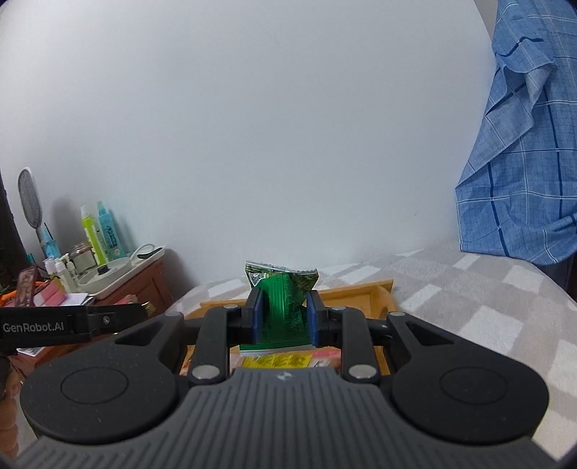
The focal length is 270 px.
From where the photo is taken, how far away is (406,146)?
563 millimetres

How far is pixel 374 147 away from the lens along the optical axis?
58.1 centimetres

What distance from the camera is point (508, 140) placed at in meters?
0.445

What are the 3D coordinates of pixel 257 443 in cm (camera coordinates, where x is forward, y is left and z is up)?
(3.7, 0.5, -3.8)

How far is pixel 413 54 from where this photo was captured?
0.482 metres

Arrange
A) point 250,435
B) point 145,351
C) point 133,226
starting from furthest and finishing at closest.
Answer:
point 133,226 > point 145,351 > point 250,435

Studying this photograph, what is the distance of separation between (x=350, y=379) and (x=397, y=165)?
611 mm

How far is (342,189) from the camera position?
62.7 cm

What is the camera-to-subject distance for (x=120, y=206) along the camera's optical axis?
2.533ft

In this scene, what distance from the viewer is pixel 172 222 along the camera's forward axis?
29.39 inches

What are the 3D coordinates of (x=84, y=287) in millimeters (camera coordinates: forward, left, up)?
(505, 486, -136)

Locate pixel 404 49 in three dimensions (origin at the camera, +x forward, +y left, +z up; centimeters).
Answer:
(48.3, -27.9, 42.6)

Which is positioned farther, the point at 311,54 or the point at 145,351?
the point at 311,54

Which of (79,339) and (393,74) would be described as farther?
(393,74)

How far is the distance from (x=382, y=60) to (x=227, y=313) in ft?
2.100

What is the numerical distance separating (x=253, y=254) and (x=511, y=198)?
2.270 feet

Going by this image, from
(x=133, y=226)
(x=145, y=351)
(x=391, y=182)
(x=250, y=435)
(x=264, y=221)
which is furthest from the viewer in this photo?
(x=133, y=226)

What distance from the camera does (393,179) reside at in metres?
0.595

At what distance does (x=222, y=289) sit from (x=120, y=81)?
0.716m

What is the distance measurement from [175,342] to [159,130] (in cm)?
74.1

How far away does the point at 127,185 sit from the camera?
741 mm

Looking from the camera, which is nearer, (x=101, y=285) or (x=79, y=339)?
(x=79, y=339)

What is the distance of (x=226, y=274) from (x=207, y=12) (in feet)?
2.475
